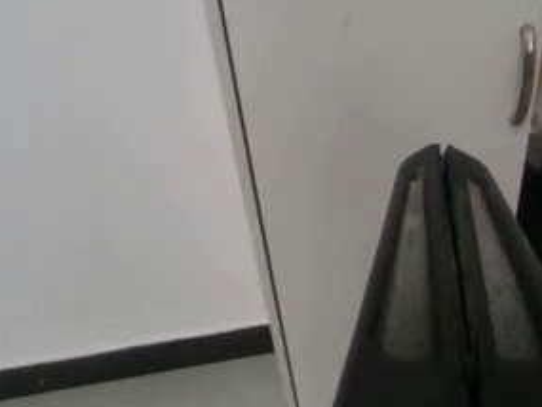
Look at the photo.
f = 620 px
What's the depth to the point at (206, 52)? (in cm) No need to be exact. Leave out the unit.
70
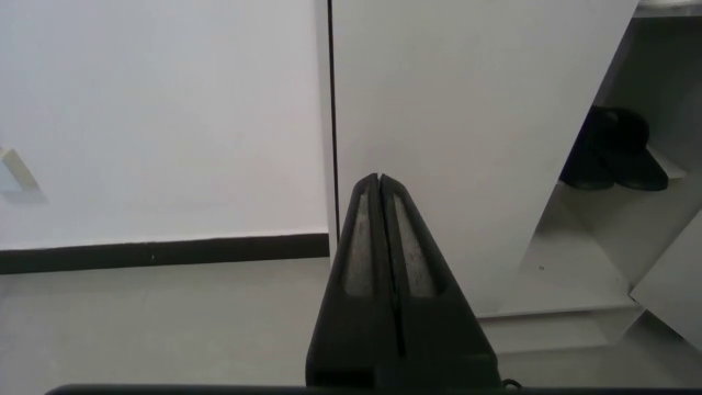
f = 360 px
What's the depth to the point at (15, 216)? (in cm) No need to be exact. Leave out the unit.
65
